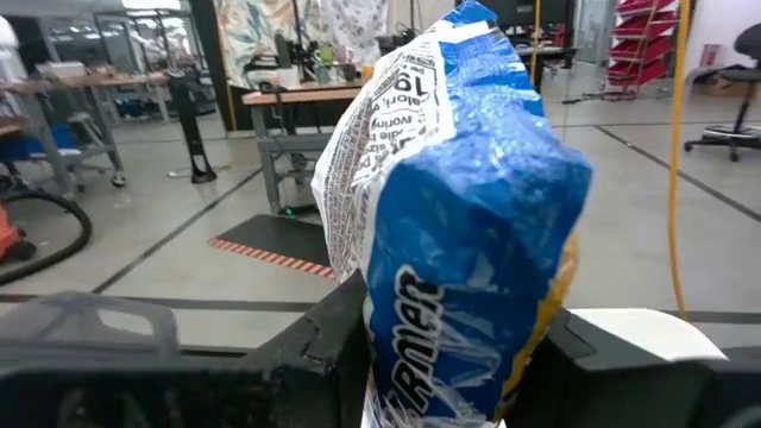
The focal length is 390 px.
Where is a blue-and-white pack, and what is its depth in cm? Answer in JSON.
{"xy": [450, 184], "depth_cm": 5.7}
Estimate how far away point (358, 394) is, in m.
0.079
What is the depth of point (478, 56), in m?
0.081
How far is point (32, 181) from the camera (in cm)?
315.3
